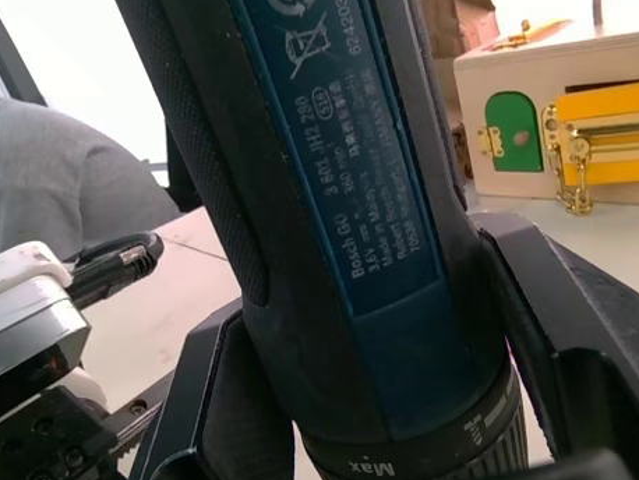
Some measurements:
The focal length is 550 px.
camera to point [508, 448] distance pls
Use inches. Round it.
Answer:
The depth is 3 in.
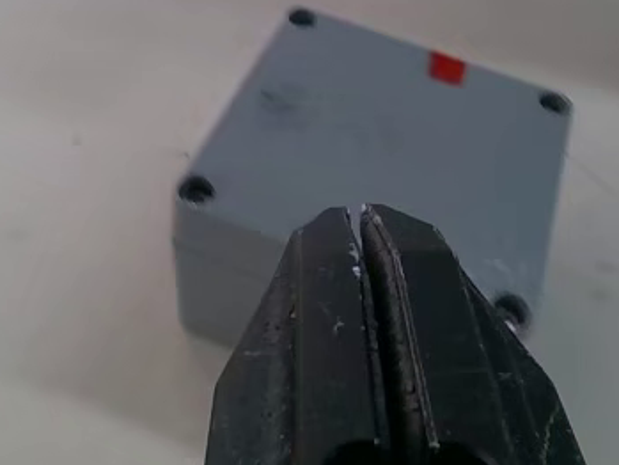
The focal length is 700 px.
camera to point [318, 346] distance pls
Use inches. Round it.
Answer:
The depth is 3 in.
